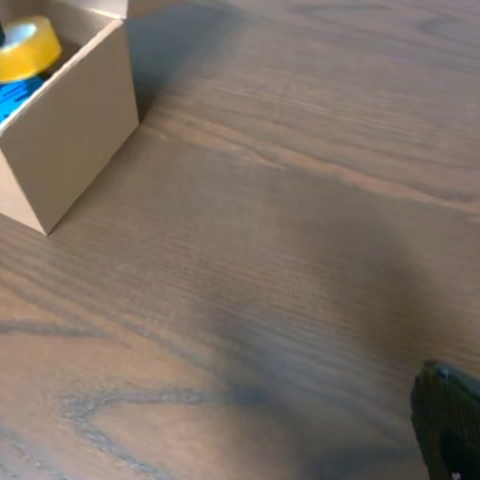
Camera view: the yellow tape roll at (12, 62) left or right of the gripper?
Left.
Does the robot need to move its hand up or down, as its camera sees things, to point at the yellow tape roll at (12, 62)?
Up.
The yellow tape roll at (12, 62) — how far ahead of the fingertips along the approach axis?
Around 9.4in.
